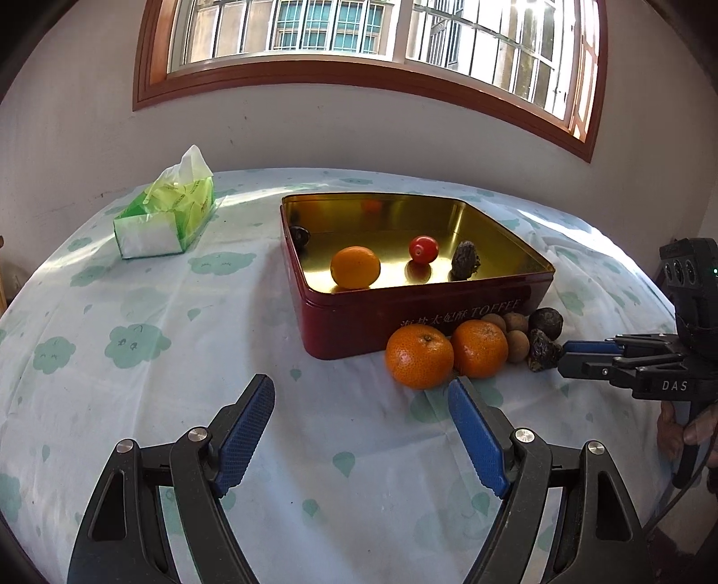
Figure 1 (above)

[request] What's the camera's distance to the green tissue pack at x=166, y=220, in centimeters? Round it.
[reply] 23 cm
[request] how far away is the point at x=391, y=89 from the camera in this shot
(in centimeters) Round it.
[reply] 54 cm
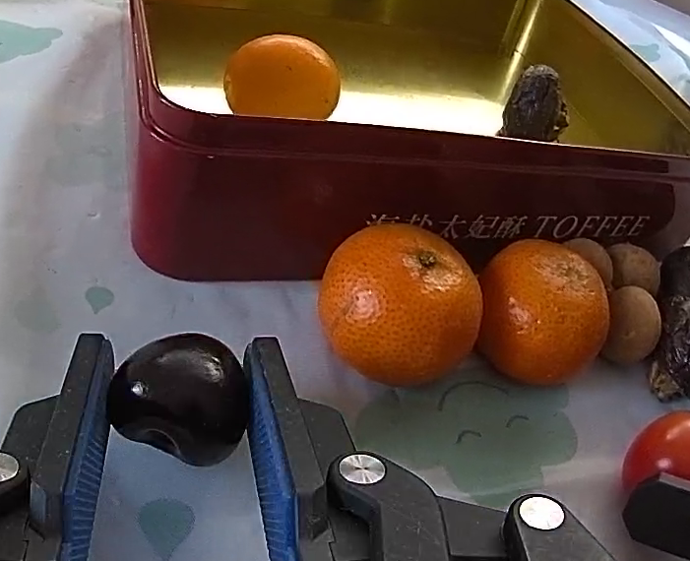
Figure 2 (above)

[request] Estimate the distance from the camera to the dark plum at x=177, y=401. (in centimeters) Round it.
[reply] 11 cm
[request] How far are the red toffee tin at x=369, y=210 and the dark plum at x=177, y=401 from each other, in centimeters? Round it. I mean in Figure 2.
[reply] 7 cm
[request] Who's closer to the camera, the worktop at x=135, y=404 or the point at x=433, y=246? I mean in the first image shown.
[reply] The worktop at x=135, y=404
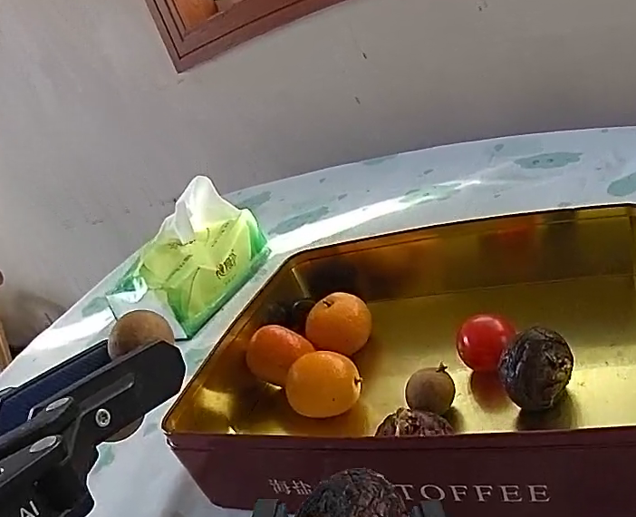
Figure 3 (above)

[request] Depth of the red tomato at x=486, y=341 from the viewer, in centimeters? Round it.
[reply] 27 cm
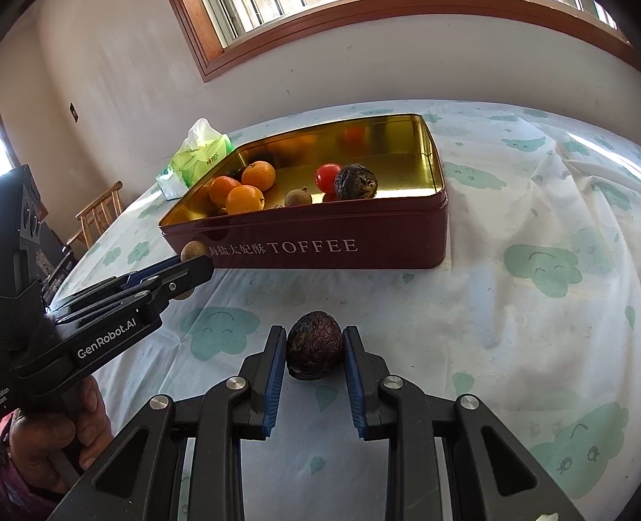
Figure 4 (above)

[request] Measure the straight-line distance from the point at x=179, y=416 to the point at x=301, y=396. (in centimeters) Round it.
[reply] 7 cm
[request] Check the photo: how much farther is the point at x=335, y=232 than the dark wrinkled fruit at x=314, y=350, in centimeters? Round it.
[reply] 5 cm
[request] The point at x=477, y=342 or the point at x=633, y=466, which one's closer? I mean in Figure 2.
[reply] The point at x=633, y=466
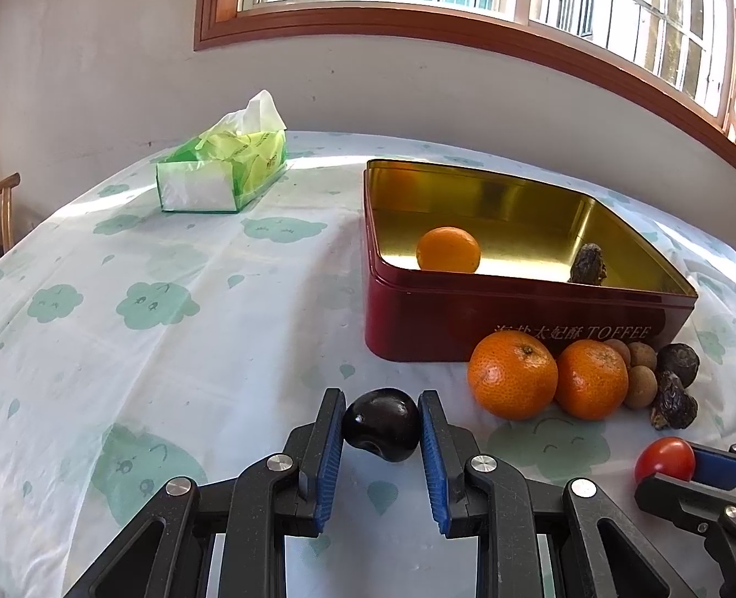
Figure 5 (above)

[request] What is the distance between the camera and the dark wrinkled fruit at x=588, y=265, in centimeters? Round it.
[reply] 21 cm
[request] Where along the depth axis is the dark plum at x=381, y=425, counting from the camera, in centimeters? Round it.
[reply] 11 cm
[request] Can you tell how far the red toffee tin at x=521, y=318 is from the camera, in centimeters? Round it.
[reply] 15 cm
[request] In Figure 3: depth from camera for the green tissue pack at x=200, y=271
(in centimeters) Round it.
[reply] 46 cm
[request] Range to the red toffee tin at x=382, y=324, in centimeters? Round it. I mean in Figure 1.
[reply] 17 cm
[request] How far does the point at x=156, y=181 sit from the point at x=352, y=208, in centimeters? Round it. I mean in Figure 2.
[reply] 5 cm
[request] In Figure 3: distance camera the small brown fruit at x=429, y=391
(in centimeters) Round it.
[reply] 25 cm
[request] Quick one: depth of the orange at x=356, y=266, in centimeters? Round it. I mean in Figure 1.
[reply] 22 cm
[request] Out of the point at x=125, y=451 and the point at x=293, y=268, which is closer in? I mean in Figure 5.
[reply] The point at x=125, y=451
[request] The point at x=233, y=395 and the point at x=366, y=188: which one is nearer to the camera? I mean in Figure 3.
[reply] The point at x=233, y=395
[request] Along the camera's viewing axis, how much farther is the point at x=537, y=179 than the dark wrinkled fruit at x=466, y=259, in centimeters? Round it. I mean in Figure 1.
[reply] 48 cm
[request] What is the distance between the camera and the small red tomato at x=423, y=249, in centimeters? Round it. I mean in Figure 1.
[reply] 27 cm
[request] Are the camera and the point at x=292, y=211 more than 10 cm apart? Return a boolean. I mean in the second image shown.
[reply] True
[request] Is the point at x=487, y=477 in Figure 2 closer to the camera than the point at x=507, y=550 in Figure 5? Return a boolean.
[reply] False
